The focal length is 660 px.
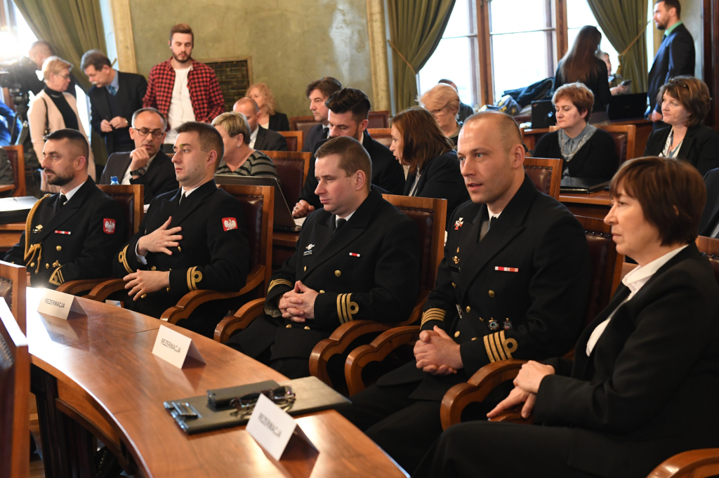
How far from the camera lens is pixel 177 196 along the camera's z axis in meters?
3.12

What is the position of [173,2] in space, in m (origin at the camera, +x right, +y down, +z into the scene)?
(-2.16, -2.76, 7.71)

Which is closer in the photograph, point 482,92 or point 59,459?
point 59,459

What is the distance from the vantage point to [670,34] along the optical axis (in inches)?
227

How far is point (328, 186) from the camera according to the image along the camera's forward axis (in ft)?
8.06

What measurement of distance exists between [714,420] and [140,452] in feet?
3.73

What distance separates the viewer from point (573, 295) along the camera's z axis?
6.05ft

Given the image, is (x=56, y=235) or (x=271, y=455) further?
(x=56, y=235)

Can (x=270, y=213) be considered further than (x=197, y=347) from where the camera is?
Yes

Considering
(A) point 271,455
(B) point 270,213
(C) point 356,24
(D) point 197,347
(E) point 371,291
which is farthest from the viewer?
(C) point 356,24

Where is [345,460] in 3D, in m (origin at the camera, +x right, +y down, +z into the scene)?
(-0.02, 0.40, 1.18)

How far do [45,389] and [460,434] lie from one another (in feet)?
3.91

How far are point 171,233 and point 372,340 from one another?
1.13m

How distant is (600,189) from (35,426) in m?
2.90

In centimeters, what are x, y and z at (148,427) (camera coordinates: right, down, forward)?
(-43, 38, 133)

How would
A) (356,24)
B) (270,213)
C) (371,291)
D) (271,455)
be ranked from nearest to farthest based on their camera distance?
(271,455) → (371,291) → (270,213) → (356,24)

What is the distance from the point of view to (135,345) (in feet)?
6.05

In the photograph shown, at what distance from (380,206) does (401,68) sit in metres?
5.89

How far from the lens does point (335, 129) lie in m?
3.74

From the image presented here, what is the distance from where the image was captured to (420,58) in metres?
8.02

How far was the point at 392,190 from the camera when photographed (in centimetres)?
374

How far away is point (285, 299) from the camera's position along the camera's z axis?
241 centimetres

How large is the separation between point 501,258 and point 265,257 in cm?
134
